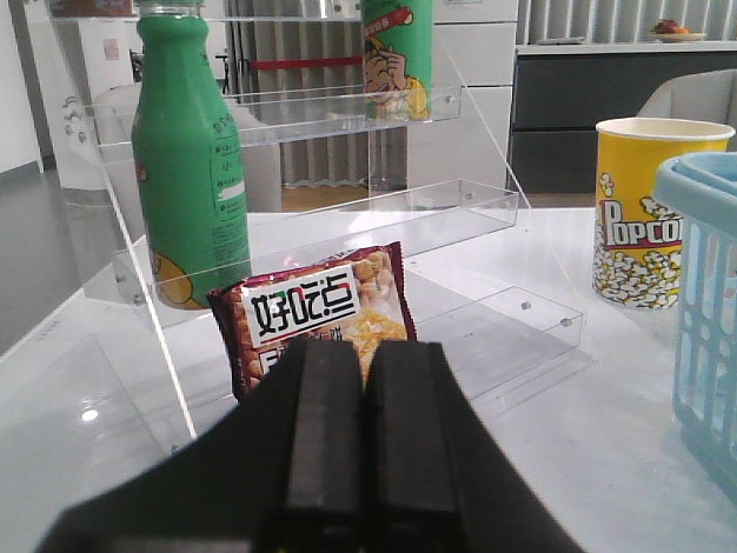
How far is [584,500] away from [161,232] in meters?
0.31

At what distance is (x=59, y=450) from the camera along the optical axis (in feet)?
1.35

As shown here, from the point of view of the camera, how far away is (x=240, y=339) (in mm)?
349

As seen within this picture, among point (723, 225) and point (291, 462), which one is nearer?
point (291, 462)

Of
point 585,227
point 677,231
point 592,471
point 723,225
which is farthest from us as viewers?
point 585,227

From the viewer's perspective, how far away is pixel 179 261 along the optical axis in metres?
0.37

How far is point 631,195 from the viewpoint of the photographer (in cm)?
54.7

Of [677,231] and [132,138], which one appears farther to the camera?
[677,231]

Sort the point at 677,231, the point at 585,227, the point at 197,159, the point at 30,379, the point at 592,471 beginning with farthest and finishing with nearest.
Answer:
the point at 585,227, the point at 677,231, the point at 30,379, the point at 592,471, the point at 197,159

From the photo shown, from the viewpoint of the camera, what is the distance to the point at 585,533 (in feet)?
1.10

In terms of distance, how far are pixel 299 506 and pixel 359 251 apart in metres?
0.34

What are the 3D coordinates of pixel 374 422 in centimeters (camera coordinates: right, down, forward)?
(0.1, 2.2, 8.9)

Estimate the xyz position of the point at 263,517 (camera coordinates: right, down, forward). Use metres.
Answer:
(-0.011, 0.026, 0.064)

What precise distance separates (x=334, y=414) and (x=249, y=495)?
24 millimetres

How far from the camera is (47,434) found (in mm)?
428

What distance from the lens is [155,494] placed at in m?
0.07

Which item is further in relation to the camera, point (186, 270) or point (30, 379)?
point (30, 379)

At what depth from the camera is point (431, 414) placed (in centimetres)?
8.9

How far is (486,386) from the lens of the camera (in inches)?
18.55

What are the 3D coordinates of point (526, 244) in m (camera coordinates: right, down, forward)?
(0.213, -0.044, 0.777)

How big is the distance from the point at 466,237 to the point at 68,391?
1.170ft

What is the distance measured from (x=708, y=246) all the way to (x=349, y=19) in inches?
15.32

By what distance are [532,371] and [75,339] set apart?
0.42 meters
